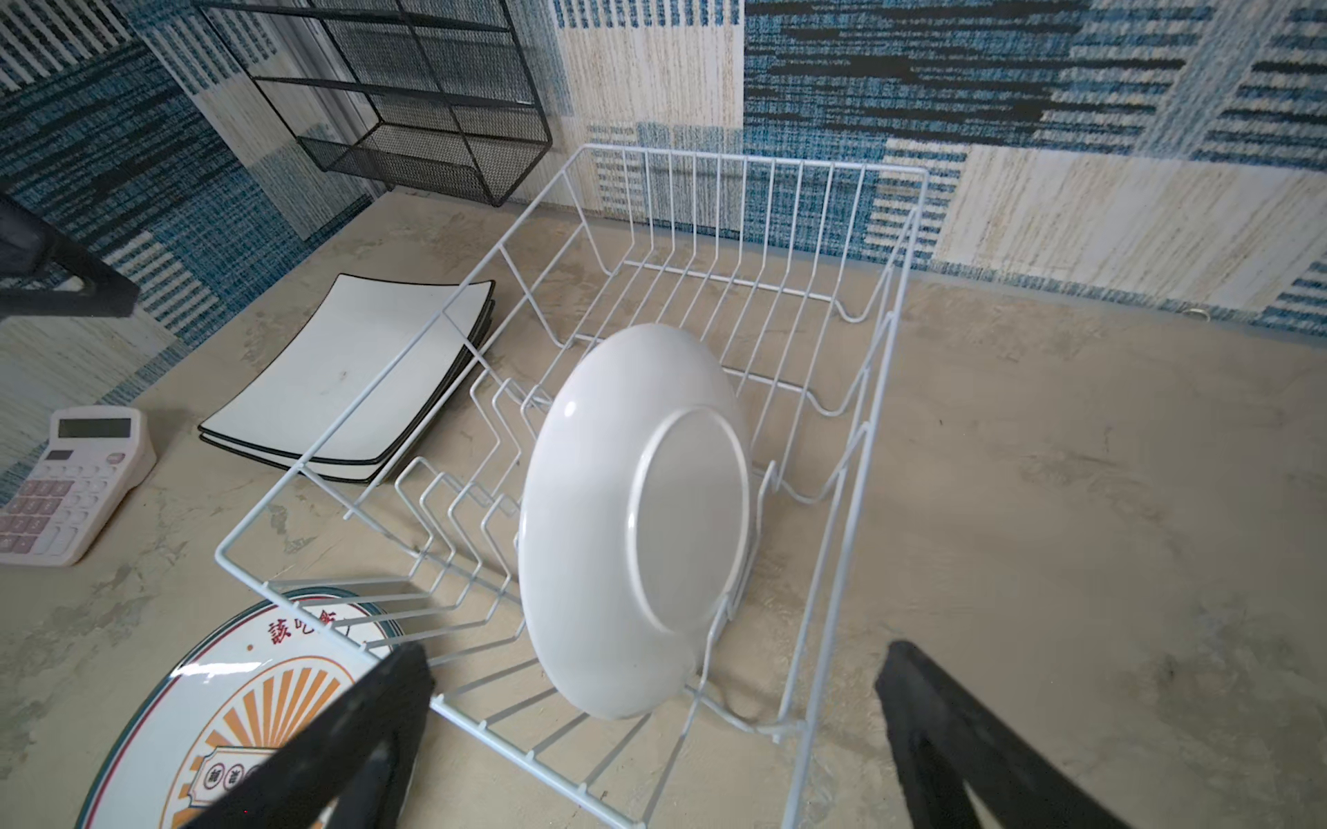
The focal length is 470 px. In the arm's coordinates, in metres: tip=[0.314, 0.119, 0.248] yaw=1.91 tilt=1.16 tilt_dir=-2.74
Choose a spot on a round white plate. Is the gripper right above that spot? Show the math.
Round white plate: pixel (638, 481)
Going straight down, the gripper lands at: (711, 768)
Gap right in the picture ≈ -0.019 m
Gap up in the picture ≈ 0.091 m
Picture right, in the arm's axes = (cos(yaw), sin(yaw)) = (cos(1.91), sin(1.91)) = (-0.333, 0.943)
Picture up, in the arm's axes = (-sin(yaw), cos(yaw)) = (-0.943, -0.333)
Move = gap right × picture right + gap up × picture up = -0.019 × (-0.333, 0.943) + 0.091 × (-0.943, -0.333) = (-0.079, -0.048) m
Goal = tip + move = (0.314, 0.119) + (-0.079, -0.048) = (0.235, 0.071) m
Distance to move = √((-0.079)² + (-0.048)²) = 0.092 m
Lined up (within 0.02 m)? 0.092 ≥ 0.02, so no
